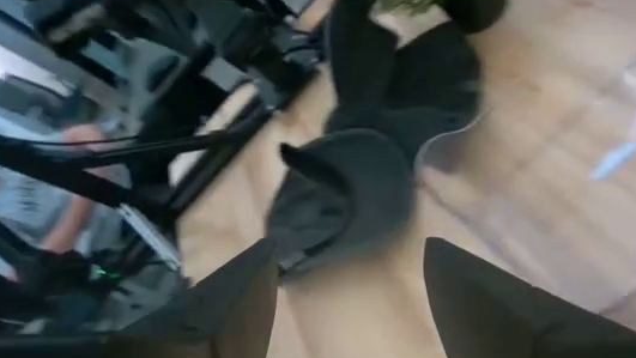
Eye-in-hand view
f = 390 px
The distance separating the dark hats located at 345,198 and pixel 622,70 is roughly 297 mm.
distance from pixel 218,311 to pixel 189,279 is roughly 645 mm
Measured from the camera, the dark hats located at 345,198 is 476 mm away.
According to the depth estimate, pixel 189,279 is 657 mm from the camera.
